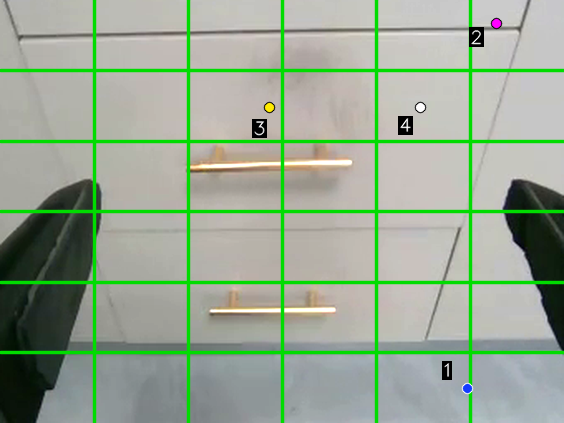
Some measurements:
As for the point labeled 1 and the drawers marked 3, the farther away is the point labeled 1.
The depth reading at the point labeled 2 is 40.5 centimeters.
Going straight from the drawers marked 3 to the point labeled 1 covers 47.7 centimeters.
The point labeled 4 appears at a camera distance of 45.5 centimeters.
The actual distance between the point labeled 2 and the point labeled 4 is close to 8.5 centimeters.
